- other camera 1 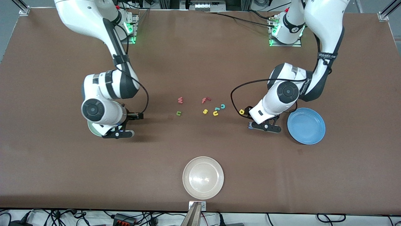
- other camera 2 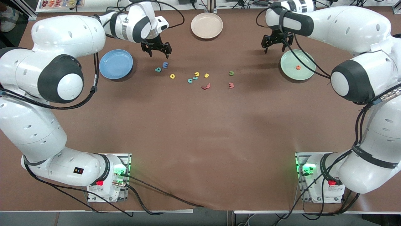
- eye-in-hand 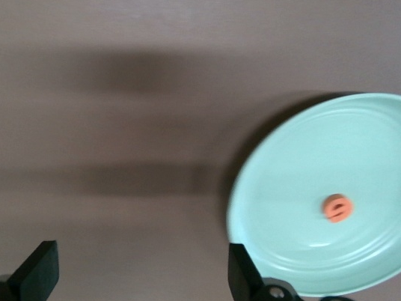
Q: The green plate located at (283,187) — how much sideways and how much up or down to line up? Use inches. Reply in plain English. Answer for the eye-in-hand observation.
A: Slide 4.6 inches to the right and 0.4 inches up.
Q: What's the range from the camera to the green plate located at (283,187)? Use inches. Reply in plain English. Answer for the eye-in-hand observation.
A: Roughly 10.1 inches from the viewpoint.
